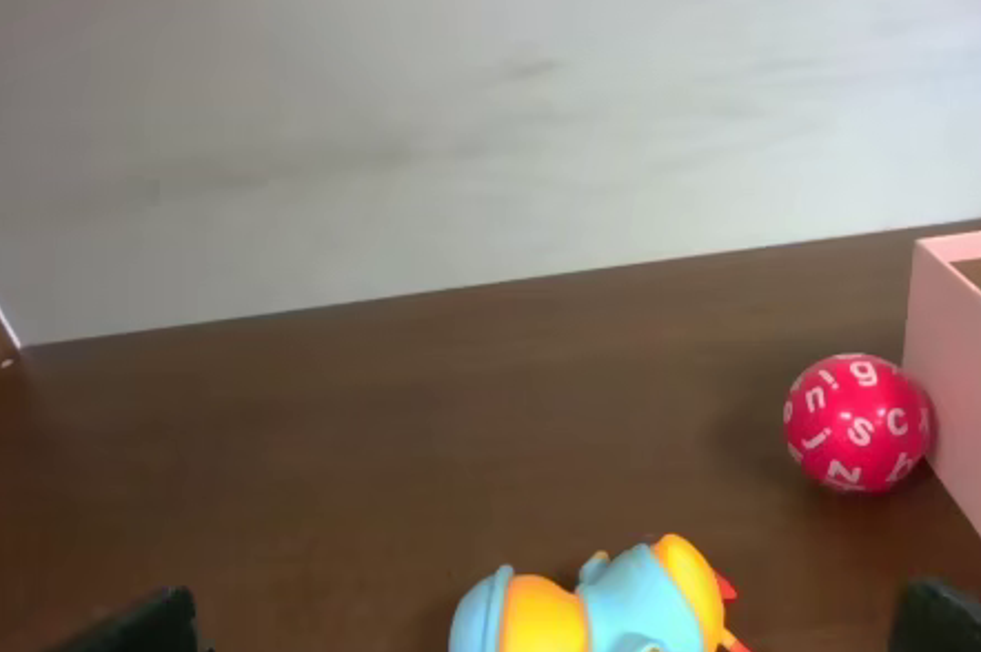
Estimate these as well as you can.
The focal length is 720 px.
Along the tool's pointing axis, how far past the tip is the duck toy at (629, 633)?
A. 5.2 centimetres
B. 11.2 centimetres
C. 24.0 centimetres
B
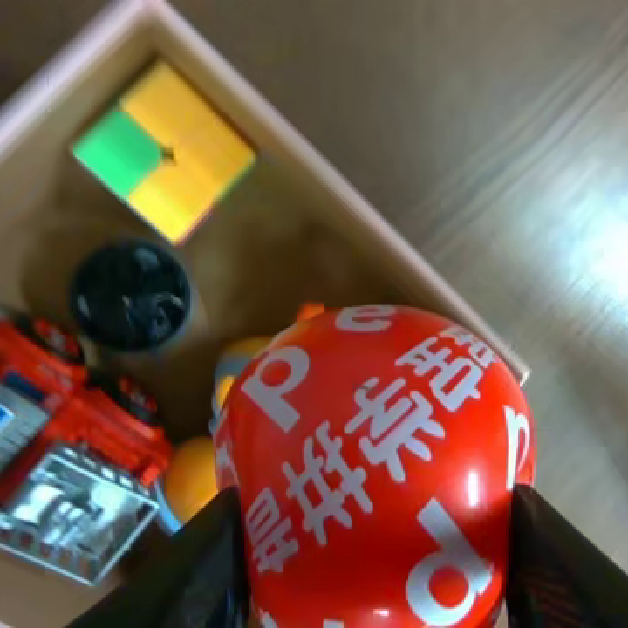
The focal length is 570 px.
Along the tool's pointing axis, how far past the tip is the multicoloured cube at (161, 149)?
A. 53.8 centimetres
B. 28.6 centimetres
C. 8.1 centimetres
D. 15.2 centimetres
D
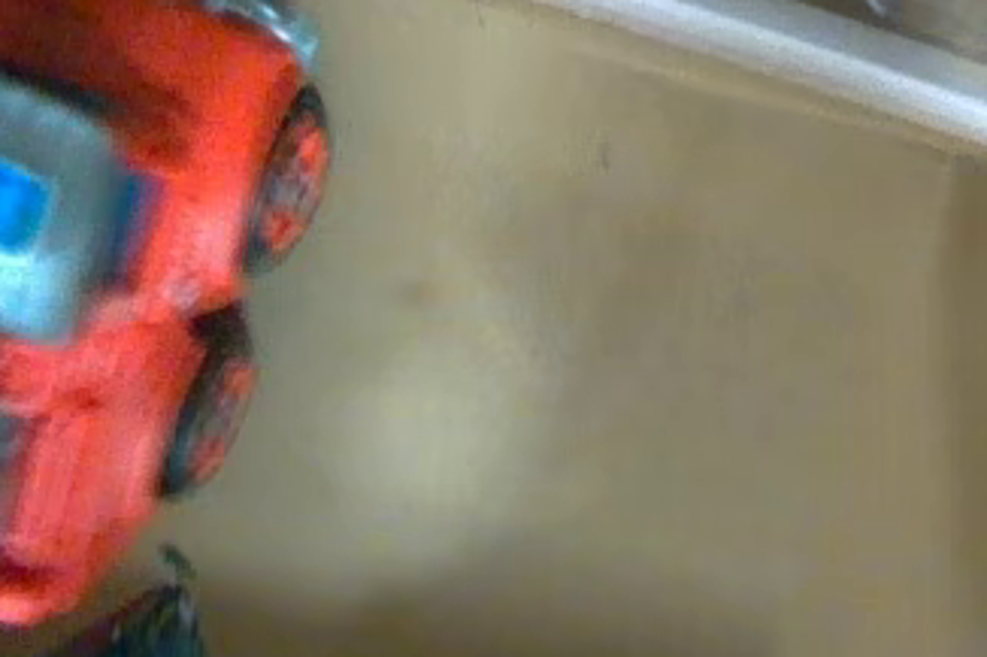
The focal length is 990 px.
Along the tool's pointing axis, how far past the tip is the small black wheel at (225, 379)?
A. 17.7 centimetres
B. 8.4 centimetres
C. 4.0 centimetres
B
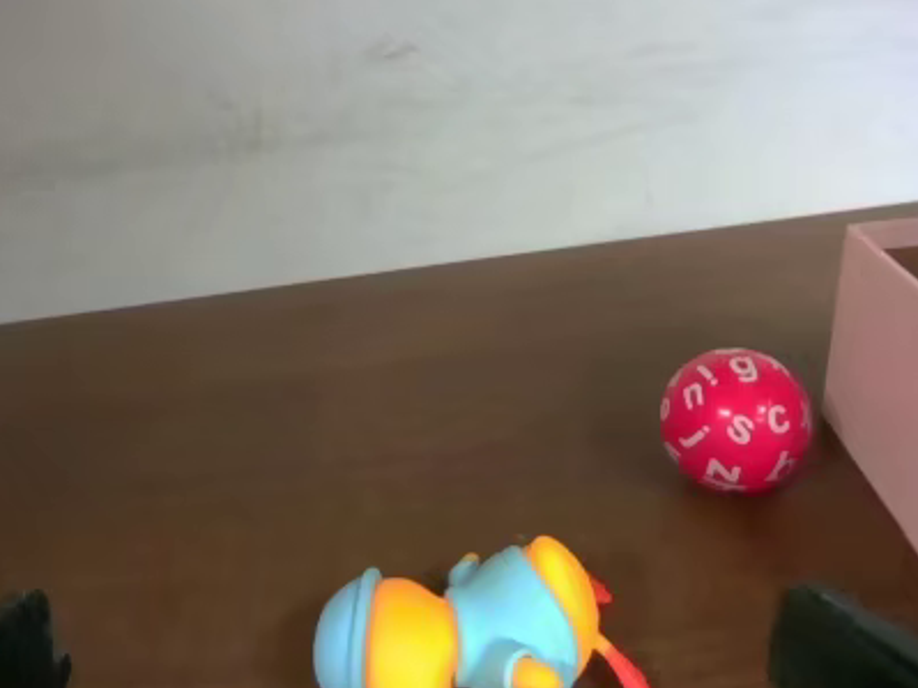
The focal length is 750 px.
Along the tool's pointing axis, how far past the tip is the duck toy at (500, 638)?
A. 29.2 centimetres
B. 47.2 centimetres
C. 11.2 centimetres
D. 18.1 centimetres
C
